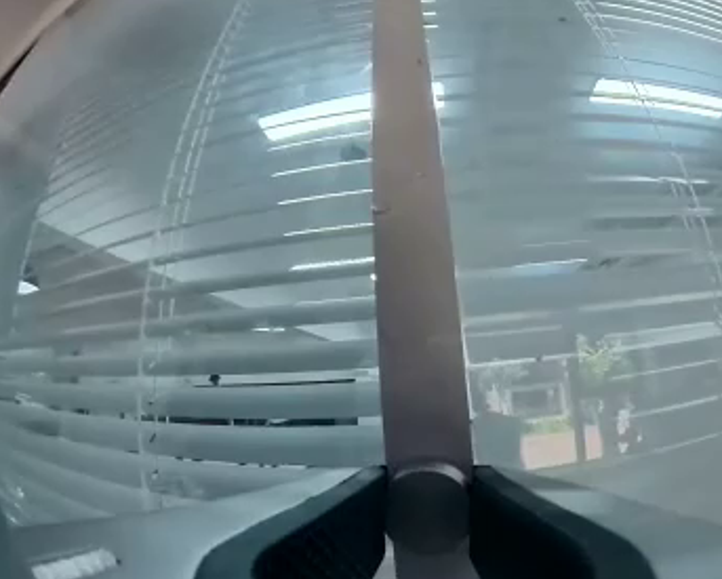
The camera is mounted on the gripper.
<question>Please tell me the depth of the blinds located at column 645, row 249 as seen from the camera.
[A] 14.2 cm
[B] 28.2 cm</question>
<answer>A</answer>
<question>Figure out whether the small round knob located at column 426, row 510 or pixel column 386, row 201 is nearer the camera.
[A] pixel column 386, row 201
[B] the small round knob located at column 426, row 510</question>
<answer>B</answer>
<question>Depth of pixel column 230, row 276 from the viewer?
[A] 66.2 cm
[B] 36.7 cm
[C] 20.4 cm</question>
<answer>C</answer>
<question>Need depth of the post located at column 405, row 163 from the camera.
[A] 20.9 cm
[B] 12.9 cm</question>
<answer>B</answer>
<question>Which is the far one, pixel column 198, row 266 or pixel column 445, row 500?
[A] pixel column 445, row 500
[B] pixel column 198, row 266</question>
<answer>B</answer>
